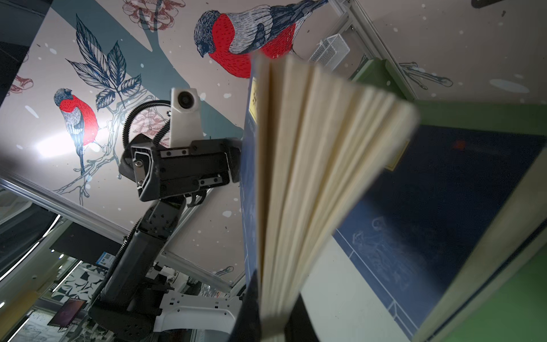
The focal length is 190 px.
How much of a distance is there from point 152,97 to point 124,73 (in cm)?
9.0

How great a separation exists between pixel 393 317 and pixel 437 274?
0.136 ft

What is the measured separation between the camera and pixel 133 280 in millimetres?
346

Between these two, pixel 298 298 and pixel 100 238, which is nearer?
pixel 298 298

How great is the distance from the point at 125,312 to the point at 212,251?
0.453 metres

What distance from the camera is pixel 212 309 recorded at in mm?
467

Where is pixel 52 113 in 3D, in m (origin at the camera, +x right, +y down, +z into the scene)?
(-0.648, -0.152, 0.563)

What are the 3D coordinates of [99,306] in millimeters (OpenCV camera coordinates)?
(-314, 234, 346)

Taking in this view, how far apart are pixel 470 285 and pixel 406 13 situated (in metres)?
0.582

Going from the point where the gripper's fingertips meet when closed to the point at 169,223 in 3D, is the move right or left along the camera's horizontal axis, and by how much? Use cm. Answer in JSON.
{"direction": "left", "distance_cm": 17.7}

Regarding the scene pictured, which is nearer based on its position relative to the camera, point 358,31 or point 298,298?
point 298,298

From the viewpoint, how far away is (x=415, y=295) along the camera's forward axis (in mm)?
129

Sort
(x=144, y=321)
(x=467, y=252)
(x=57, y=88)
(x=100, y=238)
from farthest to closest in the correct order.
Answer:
(x=100, y=238), (x=57, y=88), (x=144, y=321), (x=467, y=252)

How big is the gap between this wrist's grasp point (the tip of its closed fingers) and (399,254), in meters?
0.113

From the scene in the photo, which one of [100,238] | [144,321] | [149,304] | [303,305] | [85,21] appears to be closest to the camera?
[303,305]

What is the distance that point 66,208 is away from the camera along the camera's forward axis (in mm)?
639

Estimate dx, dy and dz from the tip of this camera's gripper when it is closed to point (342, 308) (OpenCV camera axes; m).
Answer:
(0.167, 0.261, 0.361)

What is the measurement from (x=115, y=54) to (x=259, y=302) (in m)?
0.727

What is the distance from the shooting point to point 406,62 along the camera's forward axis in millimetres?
587

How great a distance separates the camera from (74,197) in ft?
2.146

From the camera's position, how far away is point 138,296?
409 millimetres

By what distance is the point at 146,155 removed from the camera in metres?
0.228

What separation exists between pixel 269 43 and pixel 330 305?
27.67 inches

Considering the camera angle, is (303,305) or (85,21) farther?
(85,21)

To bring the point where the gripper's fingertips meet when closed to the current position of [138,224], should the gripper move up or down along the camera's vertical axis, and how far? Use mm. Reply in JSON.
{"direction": "down", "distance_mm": 39}

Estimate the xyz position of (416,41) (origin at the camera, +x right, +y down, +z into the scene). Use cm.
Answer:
(37.9, -31.3, 50.4)

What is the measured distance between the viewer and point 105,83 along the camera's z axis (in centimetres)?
55.9
